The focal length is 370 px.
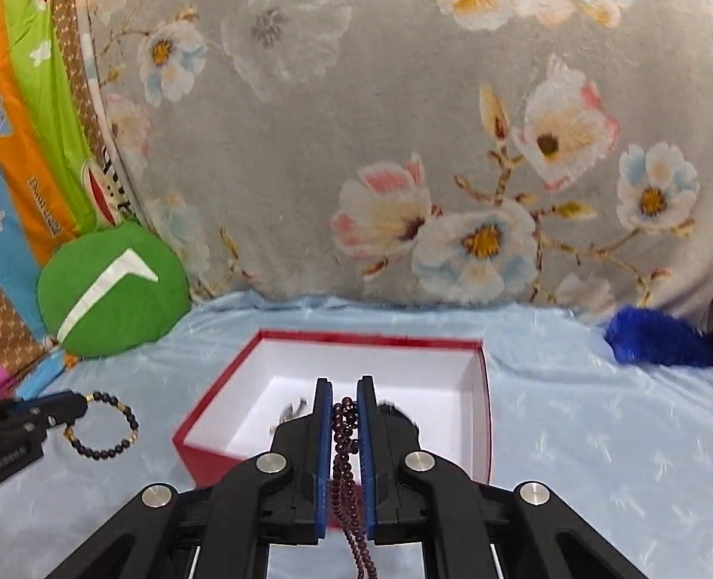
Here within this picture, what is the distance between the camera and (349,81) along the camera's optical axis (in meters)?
0.48

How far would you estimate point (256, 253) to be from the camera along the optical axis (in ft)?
2.33

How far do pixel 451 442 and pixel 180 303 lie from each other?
65.1cm

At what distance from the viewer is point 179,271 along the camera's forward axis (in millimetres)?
784

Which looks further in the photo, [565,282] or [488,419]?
[565,282]

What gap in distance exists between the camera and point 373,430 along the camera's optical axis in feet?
0.29

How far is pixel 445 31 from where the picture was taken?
1.343 ft

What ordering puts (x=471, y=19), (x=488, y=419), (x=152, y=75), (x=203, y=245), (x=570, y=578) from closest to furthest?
(x=570, y=578)
(x=488, y=419)
(x=471, y=19)
(x=152, y=75)
(x=203, y=245)

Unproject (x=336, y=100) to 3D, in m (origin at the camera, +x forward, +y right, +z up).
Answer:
(0.505, -0.028, 0.285)

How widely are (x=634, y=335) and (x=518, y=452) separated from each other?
0.953 feet

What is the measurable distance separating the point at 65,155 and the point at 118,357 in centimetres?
46.4

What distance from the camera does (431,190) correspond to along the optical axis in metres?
0.56

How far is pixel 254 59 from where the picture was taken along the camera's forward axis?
0.49m

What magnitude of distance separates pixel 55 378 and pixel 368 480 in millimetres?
821

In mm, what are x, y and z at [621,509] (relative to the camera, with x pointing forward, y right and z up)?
(282, 304, -245)

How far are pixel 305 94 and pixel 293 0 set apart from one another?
0.519 feet

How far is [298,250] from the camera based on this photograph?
68.8cm

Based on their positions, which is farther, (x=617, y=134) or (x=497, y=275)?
(x=497, y=275)

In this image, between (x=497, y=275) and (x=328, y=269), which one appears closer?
(x=497, y=275)

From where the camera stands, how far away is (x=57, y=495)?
1.063 ft

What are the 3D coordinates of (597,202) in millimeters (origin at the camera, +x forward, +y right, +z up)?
(485, 381, 140)

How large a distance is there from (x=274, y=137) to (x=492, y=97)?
1.134 feet

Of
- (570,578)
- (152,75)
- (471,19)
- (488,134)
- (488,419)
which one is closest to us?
(570,578)
